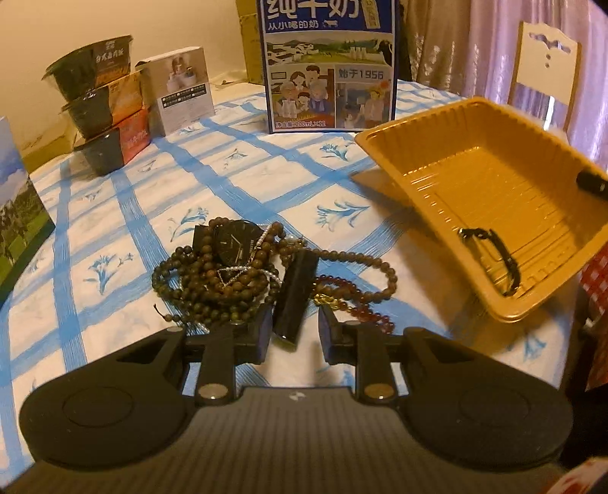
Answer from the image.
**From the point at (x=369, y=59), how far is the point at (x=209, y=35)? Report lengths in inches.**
37.6 in

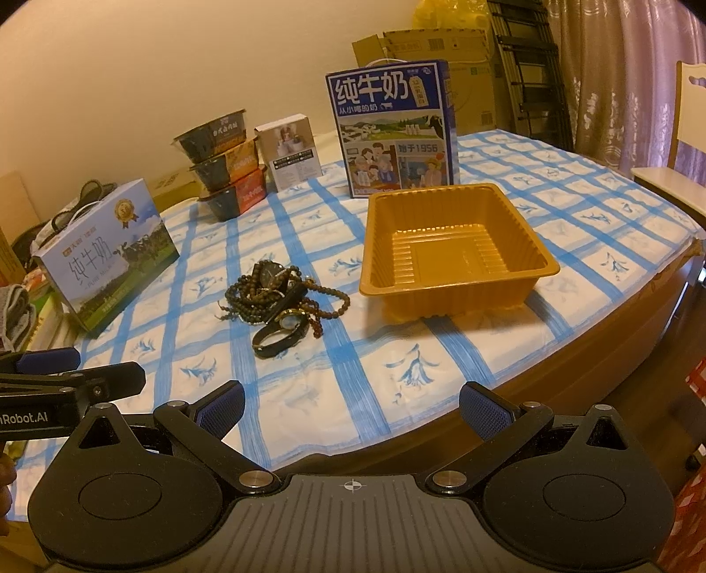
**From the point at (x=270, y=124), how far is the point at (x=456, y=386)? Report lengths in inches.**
31.5 in

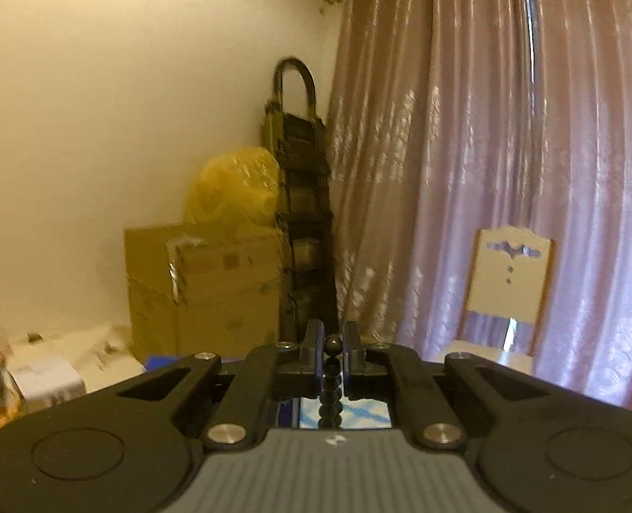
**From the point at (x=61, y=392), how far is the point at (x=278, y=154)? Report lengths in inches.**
54.3 in

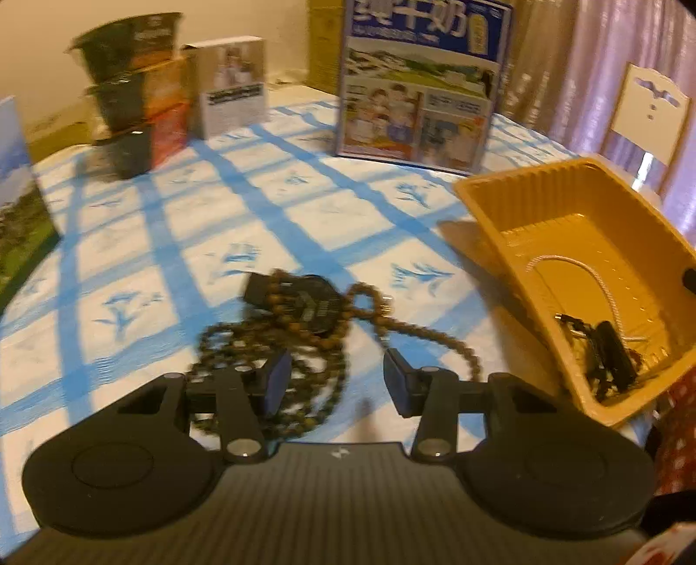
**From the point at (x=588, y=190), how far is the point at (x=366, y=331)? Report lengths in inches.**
12.8 in

